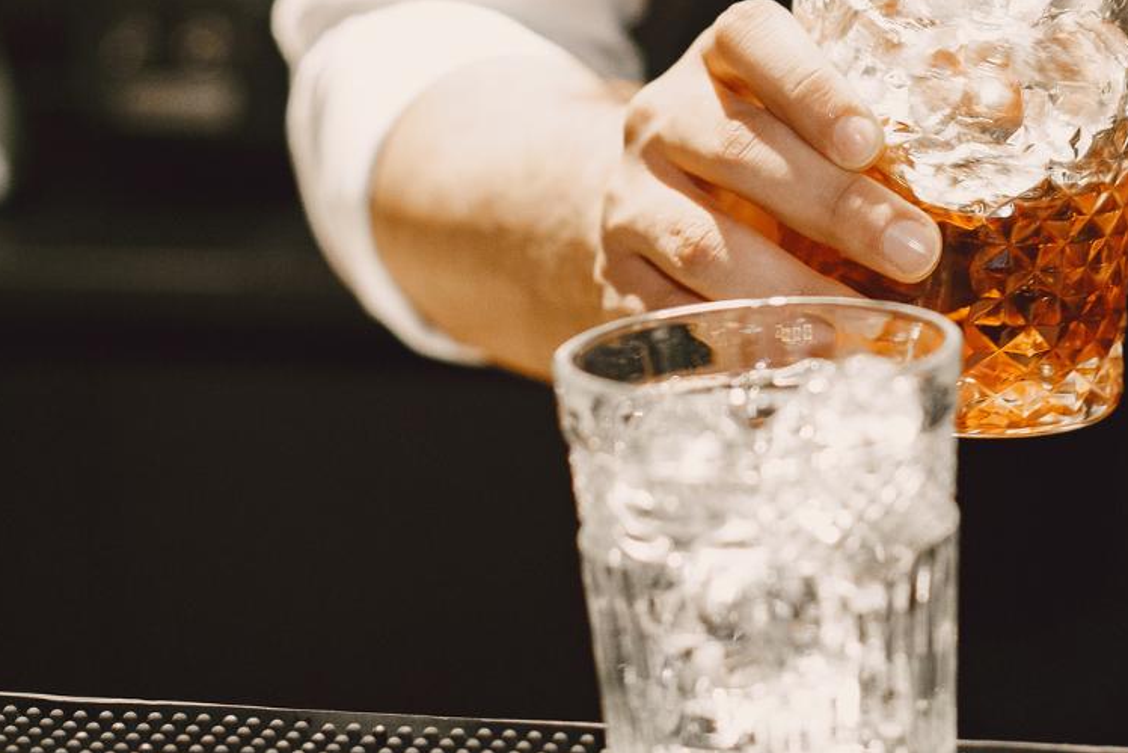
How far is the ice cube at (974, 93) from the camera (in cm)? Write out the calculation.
Edge pixels: (909, 93), (1024, 93)
Physical size: about 3.9 cm
Apparent size = 1024 - 909 = 115 px
Focal length: about 2650 px
Distance = focal length * physical size / apparent size = 2650 * 3.9 / 115 = 89.9 cm
